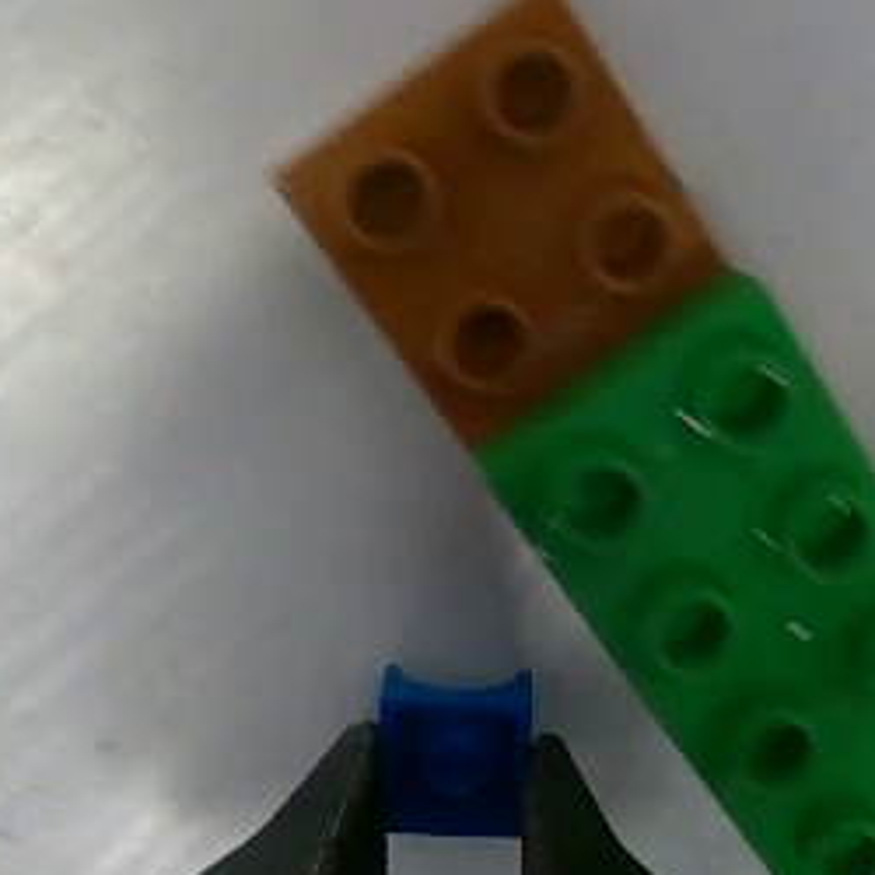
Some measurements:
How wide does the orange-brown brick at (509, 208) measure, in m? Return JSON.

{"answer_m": 0.030}

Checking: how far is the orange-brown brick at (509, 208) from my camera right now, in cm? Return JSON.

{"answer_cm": 12.5}

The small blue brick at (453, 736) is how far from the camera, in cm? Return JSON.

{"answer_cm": 14.2}

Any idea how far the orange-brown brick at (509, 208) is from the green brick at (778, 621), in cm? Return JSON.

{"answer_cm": 4.7}

